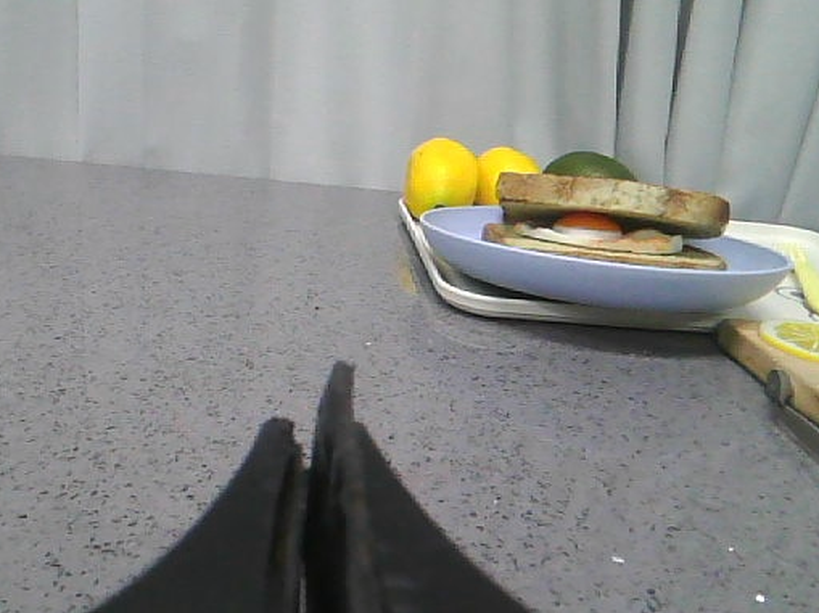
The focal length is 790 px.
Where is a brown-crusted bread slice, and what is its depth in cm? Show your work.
Pixel: (612, 200)
Opposite edges: (497, 193), (729, 215)
Size in the image = √((729 - 497)² + (215 - 193)²) = 233 px
Real size ≈ 13.9 cm
Depth = focal length · real size / size in the image = 790 · 13.9 / 233 = 47.1 cm
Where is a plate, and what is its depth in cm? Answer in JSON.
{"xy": [580, 267], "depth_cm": 41.7}
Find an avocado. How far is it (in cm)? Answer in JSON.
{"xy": [586, 164], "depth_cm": 66.0}
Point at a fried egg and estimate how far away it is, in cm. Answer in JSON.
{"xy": [589, 222], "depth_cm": 50.0}
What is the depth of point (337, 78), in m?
0.76
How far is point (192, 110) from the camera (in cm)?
76.3
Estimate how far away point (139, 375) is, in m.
0.36
